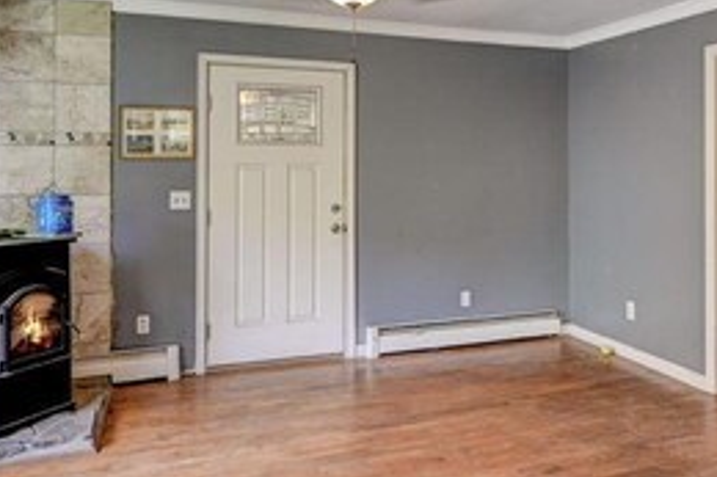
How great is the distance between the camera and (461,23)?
496 cm

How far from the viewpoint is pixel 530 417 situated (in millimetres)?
3807

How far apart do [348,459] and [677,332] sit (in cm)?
223

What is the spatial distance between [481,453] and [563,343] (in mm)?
2198

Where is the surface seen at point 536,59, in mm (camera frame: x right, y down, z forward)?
(1406, -1400, 5372)

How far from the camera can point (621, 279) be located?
487 cm

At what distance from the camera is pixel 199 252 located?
4.97 m

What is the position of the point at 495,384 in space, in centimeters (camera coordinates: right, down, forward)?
(87, 89, 442)

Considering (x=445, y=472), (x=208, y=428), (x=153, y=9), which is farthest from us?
(x=153, y=9)

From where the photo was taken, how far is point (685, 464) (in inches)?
121

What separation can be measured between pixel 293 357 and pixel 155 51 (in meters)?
2.19

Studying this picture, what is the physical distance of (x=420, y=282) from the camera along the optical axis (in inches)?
209

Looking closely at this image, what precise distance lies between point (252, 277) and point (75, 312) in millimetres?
1023

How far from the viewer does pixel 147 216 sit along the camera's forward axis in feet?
16.1

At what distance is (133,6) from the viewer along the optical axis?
4.75 metres

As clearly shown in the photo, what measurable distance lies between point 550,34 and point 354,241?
2.13 m

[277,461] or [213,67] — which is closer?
[277,461]

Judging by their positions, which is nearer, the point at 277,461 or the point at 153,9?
the point at 277,461

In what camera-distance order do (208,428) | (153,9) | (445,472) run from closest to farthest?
(445,472), (208,428), (153,9)

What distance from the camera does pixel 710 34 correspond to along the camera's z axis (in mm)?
3855

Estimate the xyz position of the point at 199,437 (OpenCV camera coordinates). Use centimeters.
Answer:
(-72, 96, 389)

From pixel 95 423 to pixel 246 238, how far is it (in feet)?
4.89
